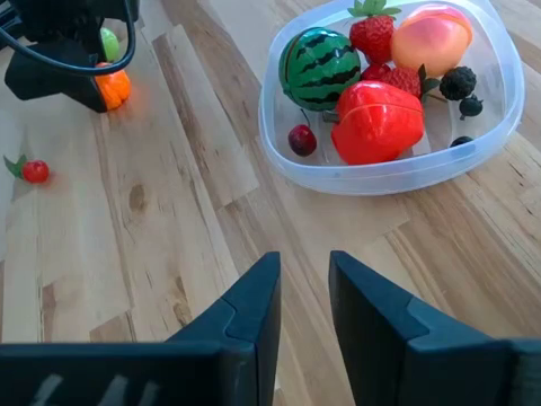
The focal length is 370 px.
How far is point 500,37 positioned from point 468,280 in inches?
7.85

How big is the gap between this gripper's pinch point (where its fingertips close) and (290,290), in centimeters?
15.4

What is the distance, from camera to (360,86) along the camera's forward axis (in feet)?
0.846

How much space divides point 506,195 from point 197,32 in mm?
389

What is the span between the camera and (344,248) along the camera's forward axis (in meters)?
0.258

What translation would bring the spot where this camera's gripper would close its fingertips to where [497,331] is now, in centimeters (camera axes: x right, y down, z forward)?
(12.0, 5.5, 9.9)

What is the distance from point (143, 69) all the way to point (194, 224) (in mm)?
252

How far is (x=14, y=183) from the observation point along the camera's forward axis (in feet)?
1.416

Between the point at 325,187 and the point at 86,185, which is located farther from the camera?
the point at 86,185

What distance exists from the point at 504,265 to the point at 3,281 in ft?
1.414

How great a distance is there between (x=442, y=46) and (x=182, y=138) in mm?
241

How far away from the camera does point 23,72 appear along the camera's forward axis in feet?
1.076

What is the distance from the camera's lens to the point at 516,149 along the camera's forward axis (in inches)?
9.89

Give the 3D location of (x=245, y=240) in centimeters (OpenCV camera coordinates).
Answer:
(-2.0, 3.0, 28.7)

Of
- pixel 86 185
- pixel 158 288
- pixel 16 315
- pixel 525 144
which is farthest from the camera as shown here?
pixel 86 185

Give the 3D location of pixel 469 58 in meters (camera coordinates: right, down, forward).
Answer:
(0.160, -0.117, 0.291)

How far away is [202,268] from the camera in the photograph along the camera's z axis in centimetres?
28.9

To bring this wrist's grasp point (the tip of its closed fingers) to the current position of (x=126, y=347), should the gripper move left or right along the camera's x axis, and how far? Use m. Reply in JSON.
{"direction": "left", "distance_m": 0.025}

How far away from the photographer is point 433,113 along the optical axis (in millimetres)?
283

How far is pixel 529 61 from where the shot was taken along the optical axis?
279 mm

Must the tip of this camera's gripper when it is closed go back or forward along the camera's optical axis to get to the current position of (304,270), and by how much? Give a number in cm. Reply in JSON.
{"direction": "forward", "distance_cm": 15.2}

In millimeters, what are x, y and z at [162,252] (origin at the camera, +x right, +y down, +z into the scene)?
(-91, 41, 309)

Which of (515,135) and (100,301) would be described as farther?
(100,301)

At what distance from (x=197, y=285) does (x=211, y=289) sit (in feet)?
0.041

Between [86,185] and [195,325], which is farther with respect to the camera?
[86,185]

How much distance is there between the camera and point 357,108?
25.0 cm

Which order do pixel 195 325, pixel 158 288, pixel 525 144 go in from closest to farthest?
pixel 195 325
pixel 525 144
pixel 158 288
